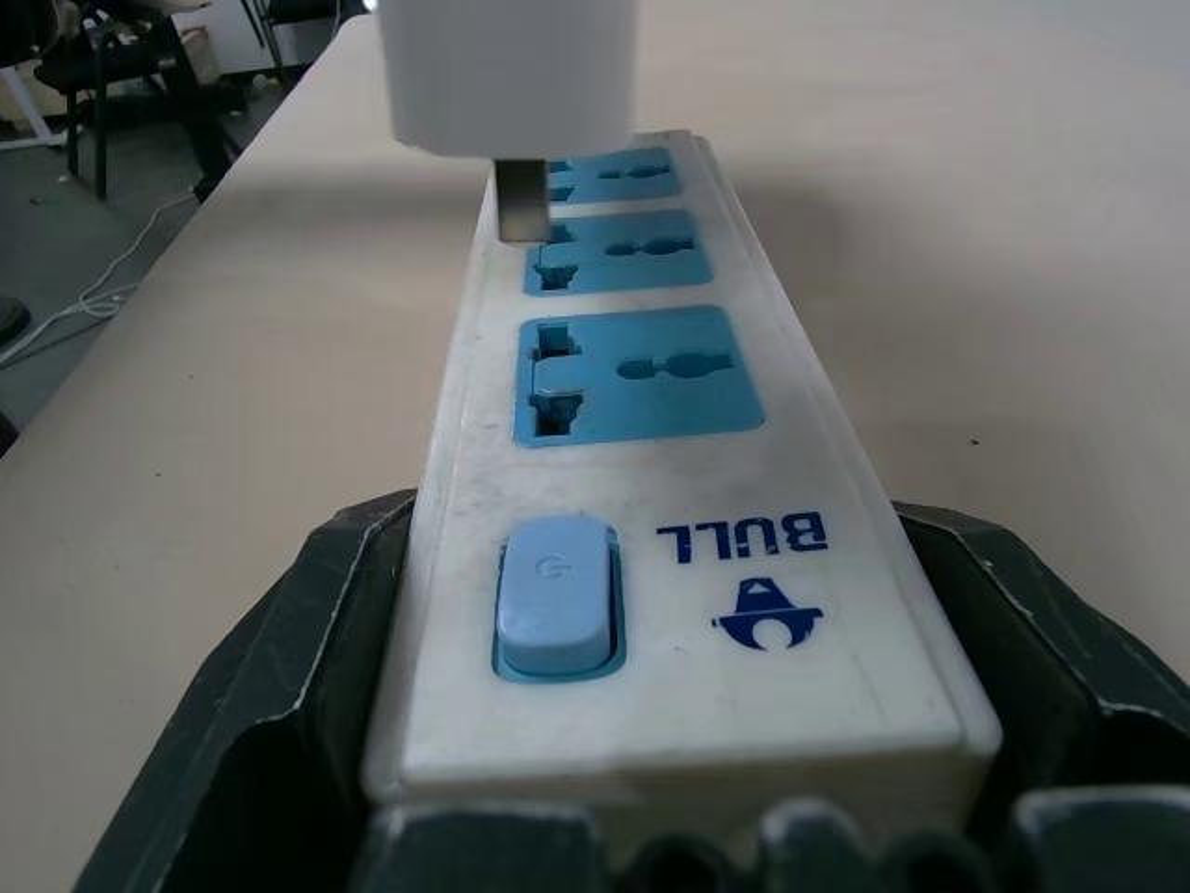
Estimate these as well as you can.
Query: What's the distance from my viewpoint to the pale blue switch located at (x=555, y=618), in inches?
Result: Approximately 2.6 inches.
Query: How far away from the viewer does the power strip located at (x=672, y=622) sit, in inches?
Result: It's 2.7 inches away.
Query: Width across the pale blue switch located at (x=555, y=618), please. (Unit: inches)
Result: It measures about 0.4 inches.
Query: how far is it the pale blue switch located at (x=555, y=618) to the power strip located at (x=672, y=622)
(Unit: inches)
Result: approx 0.4 inches
